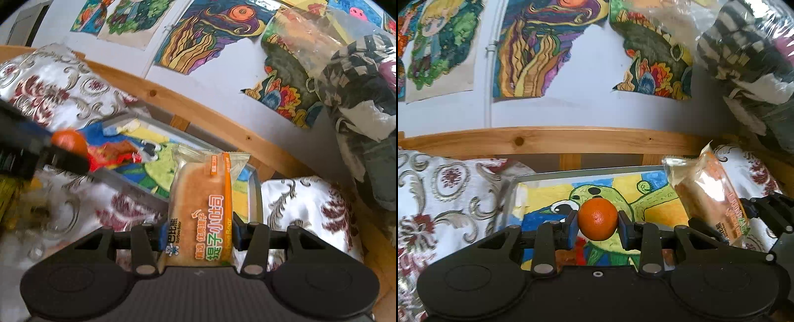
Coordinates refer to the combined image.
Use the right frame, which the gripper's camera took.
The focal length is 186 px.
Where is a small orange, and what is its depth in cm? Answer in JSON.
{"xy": [598, 219], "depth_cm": 13.0}
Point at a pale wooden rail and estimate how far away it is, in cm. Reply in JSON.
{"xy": [571, 141], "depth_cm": 37.0}
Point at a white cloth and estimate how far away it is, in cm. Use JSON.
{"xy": [447, 198], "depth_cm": 20.4}
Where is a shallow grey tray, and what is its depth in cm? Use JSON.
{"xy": [571, 173], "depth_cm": 37.5}
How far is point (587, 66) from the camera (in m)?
0.38
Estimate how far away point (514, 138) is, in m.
0.34
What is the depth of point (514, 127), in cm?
33.9
